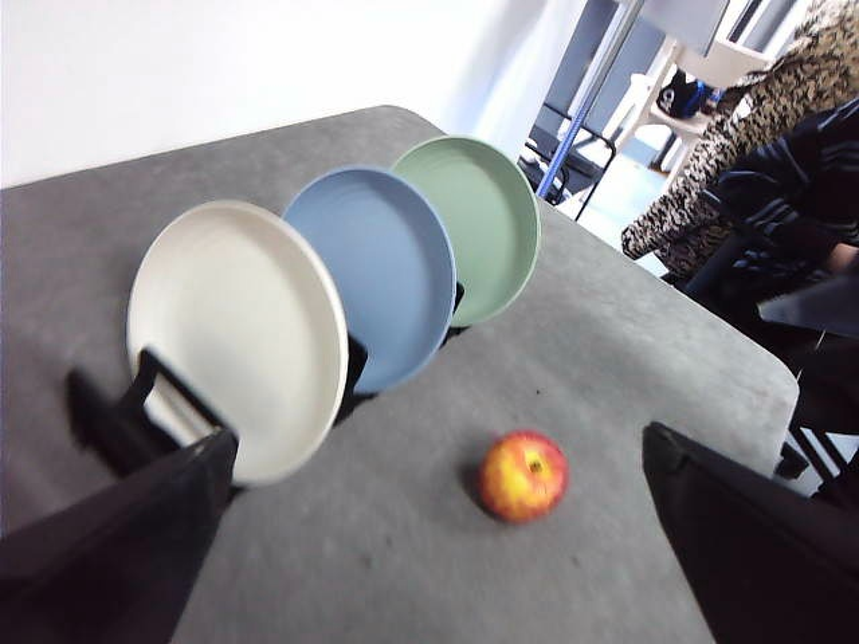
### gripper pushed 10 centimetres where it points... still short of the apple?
Yes.

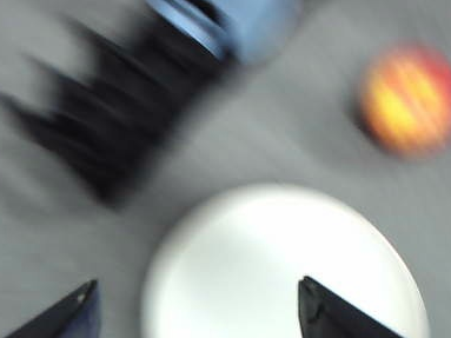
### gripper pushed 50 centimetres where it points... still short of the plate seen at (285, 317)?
No.

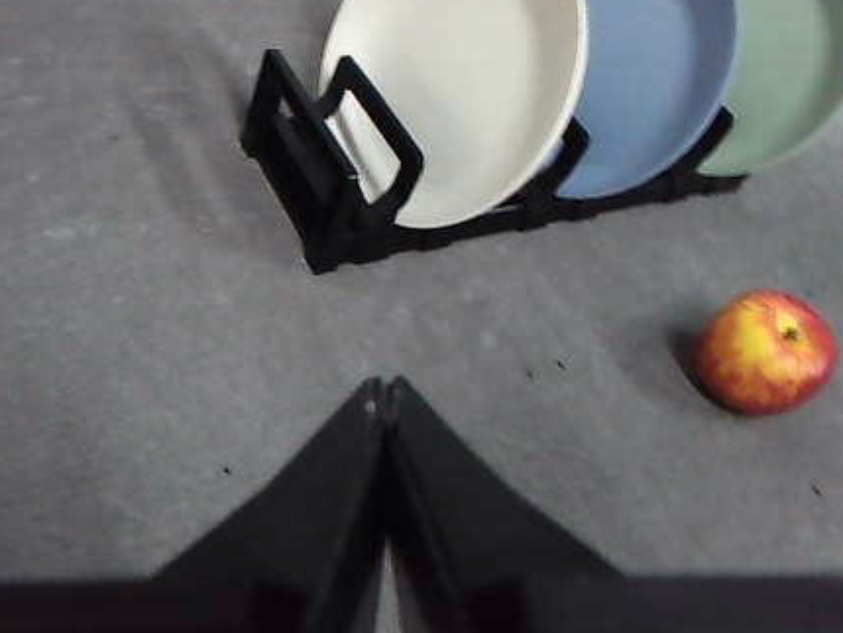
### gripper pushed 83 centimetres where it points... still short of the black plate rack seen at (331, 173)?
No.

